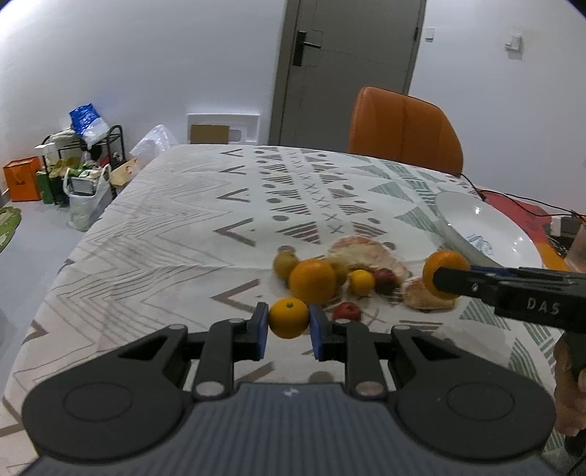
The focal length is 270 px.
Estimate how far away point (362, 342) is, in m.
0.085
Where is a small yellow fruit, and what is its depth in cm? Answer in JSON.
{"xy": [361, 285], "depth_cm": 23.6}
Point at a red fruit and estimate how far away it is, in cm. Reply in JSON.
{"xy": [351, 311], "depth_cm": 20.7}
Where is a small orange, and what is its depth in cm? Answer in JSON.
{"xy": [289, 313], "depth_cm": 13.7}
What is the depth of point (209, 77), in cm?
135.7
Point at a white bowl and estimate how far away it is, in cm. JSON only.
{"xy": [483, 233], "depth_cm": 37.2}
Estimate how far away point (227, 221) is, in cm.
29.7
